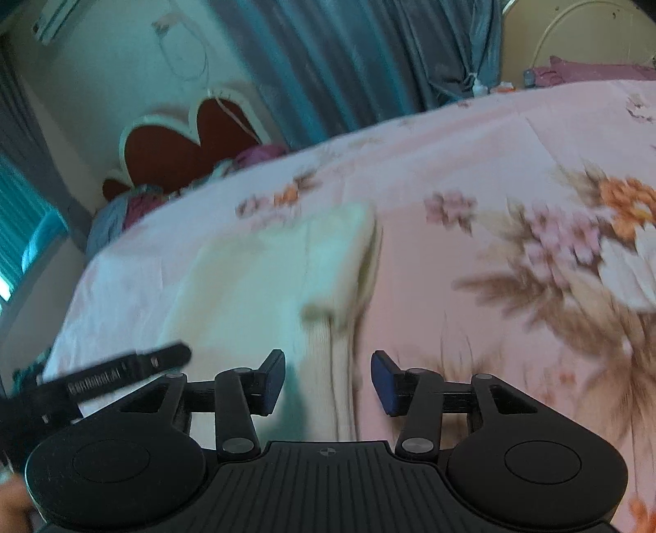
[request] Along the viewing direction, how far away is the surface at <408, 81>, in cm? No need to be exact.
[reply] The estimated depth of the surface at <408, 81> from the camera is 116 cm.
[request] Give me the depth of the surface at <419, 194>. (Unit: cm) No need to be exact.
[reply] The camera is separated from the surface at <419, 194> by 30 cm.
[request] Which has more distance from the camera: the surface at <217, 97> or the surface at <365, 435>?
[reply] Comparing the surface at <217, 97> and the surface at <365, 435>, the more distant object is the surface at <217, 97>.
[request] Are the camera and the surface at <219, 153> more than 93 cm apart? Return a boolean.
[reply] True
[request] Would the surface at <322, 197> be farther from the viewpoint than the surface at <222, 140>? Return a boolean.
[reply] False
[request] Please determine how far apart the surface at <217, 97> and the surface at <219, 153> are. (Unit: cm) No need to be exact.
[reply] A string stretched from the surface at <217, 97> to the surface at <219, 153> would measure 35 cm.
